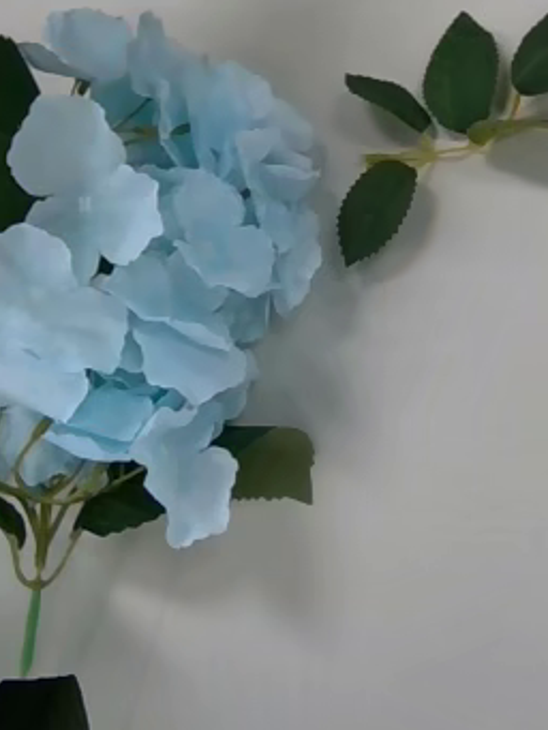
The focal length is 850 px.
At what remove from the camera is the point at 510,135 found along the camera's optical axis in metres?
0.30

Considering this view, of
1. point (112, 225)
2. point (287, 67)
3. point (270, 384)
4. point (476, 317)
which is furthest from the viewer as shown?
point (287, 67)

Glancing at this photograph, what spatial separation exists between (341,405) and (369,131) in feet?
0.39

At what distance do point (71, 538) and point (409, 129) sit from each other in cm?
21.9

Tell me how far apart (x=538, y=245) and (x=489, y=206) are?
26 millimetres

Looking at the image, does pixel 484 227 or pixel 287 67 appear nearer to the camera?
pixel 484 227

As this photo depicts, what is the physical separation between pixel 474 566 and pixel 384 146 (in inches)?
6.69

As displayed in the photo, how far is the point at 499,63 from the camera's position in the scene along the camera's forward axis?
322mm

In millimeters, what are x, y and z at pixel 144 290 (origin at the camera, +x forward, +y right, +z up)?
(269, -41, 24)

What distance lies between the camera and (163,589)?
34.2cm

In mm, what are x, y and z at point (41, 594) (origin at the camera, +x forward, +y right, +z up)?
(374, -97, -96)

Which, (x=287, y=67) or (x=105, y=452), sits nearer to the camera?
(x=105, y=452)

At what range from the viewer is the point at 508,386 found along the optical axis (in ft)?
0.94

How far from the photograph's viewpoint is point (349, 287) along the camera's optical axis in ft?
1.09

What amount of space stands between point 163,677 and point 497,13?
0.29 metres

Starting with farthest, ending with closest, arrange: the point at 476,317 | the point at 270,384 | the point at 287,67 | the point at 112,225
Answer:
1. the point at 287,67
2. the point at 270,384
3. the point at 476,317
4. the point at 112,225

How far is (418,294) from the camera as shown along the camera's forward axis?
0.32m

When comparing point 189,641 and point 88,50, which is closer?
point 88,50

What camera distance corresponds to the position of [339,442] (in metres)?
0.32

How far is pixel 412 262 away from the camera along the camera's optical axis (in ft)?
1.05

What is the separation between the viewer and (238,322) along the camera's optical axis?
31.3 cm

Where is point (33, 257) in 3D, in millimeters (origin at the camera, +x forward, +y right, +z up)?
(267, -75, 34)

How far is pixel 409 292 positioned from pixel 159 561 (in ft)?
0.48
